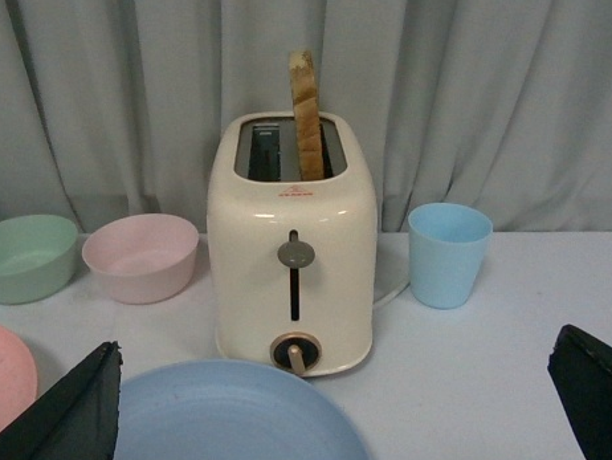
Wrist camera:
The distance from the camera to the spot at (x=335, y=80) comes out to 50.9 cm.
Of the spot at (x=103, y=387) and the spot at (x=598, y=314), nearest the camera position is the spot at (x=103, y=387).
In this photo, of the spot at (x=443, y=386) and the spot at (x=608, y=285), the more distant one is the spot at (x=608, y=285).
